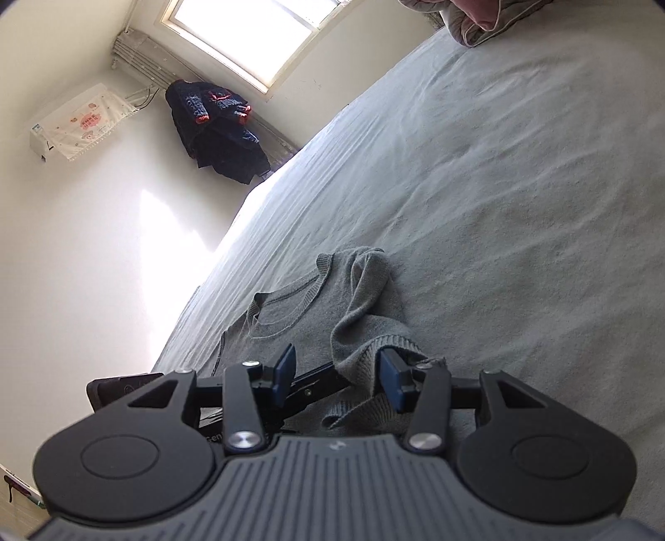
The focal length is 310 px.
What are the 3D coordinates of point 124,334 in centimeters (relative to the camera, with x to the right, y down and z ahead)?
(-129.6, 36.0, 155.2)

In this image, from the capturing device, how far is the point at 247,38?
193.8 cm

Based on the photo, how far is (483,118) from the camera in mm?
292

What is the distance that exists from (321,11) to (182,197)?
1833mm

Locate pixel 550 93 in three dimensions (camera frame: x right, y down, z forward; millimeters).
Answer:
(213, -181, 211)

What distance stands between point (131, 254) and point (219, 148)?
108.4cm

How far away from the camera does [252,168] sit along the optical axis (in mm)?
2324

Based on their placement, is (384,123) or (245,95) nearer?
(384,123)

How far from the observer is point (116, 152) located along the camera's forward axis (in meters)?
1.834

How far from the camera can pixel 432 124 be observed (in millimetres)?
391

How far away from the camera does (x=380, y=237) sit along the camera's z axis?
1.090 ft

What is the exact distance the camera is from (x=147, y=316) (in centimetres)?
170.7

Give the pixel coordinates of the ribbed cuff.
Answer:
(374,354)

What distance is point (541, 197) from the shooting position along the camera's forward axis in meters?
0.178

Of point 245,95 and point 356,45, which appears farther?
point 245,95

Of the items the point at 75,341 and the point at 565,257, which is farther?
the point at 75,341

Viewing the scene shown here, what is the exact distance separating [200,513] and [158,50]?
324.0cm

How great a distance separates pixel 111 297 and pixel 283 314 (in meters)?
1.767
